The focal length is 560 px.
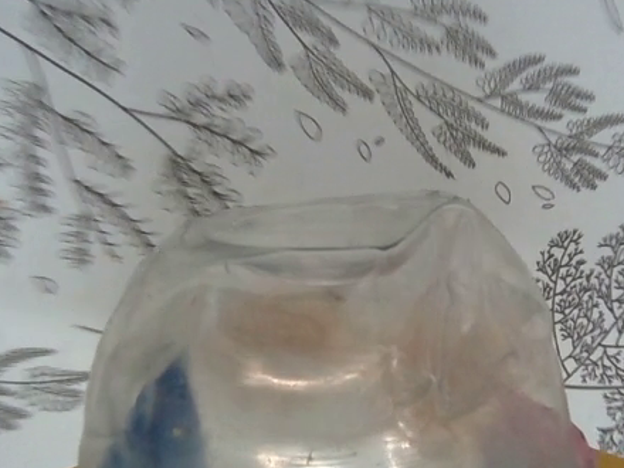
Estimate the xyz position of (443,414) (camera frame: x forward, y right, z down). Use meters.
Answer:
(0.063, 0.015, 0.021)

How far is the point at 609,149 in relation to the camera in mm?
132

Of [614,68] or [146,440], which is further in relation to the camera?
[614,68]

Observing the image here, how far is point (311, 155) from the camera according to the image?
123 millimetres

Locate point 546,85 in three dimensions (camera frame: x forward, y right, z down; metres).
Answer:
(0.128, 0.055, -0.035)

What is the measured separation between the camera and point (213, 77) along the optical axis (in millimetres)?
118

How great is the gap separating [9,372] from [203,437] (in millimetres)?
79

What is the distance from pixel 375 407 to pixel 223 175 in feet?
0.235

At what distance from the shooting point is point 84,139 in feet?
0.382

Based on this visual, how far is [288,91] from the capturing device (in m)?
0.121

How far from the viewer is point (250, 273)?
77 millimetres

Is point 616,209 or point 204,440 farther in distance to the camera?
point 616,209

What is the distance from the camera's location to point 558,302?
0.443ft

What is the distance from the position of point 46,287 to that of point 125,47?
2.05 inches

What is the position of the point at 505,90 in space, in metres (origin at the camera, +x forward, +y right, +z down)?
(0.127, 0.045, -0.033)

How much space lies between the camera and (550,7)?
126mm

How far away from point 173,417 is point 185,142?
7.0cm

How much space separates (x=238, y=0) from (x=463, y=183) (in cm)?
6.3

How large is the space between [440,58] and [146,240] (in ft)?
0.247

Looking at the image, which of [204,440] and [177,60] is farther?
[177,60]

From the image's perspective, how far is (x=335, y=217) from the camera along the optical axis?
0.121 metres
